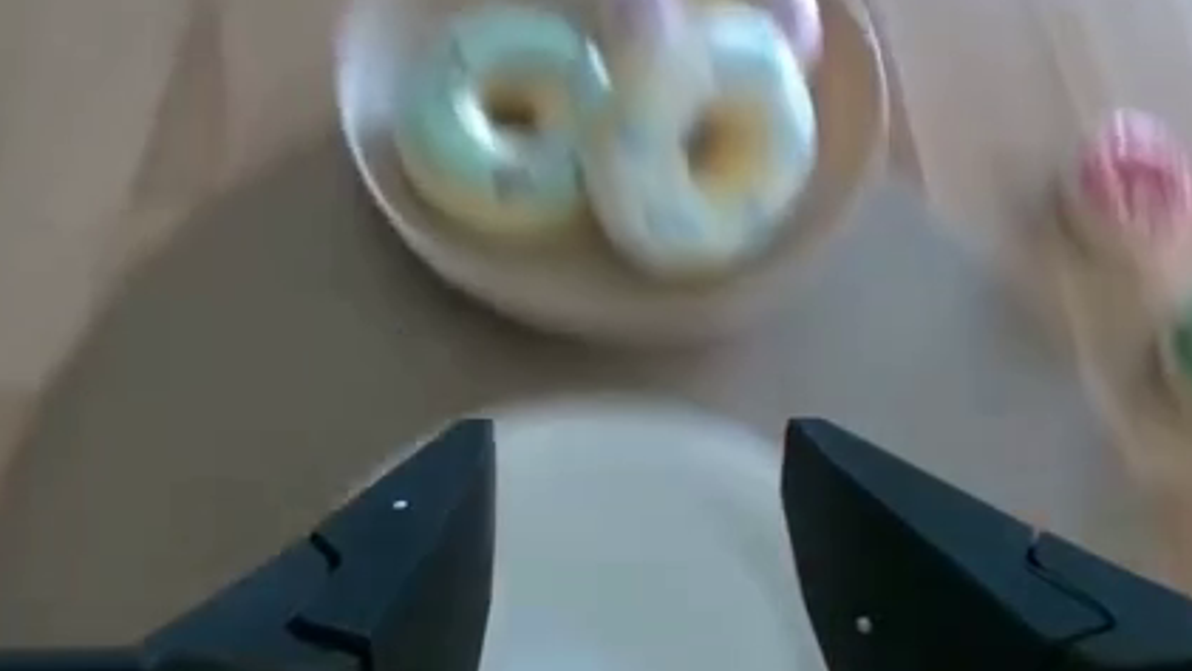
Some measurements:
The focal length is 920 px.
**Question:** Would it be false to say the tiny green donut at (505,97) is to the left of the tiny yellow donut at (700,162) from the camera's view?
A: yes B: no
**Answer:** B

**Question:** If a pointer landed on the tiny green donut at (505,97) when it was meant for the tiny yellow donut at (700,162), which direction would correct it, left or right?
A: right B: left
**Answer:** A

